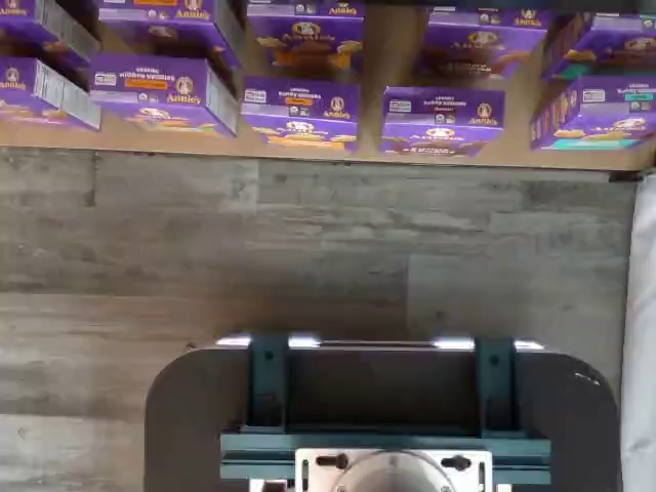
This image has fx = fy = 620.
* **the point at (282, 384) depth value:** 62.5 centimetres.
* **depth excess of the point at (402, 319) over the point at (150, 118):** 19.3 centimetres.
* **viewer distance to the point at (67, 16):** 81.4 centimetres.
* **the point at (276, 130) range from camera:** 79.7 centimetres.
